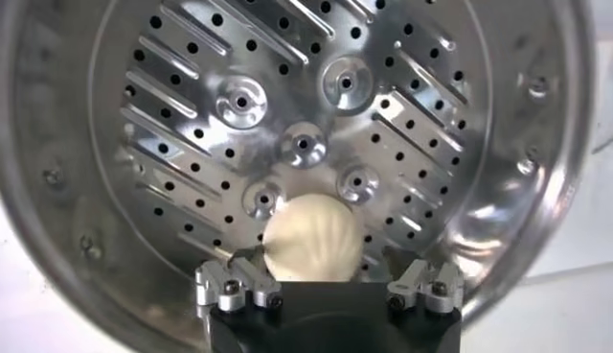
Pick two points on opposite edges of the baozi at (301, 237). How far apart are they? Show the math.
Physical span ≈ 7.8 cm
Opposite edges: (264, 237), (363, 237)
Span in pixels = 363 - 264 = 99 px
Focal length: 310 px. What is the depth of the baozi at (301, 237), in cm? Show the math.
Distance = focal length * physical span / span in pixels = 310 * 7.8 / 99 = 24.4 cm
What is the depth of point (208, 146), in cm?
22.1
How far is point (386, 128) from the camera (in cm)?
23.1
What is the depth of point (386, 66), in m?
0.22
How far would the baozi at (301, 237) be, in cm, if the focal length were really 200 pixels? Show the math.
Distance = focal length * physical span / span in pixels = 200 * 7.8 / 99 = 15.8 cm
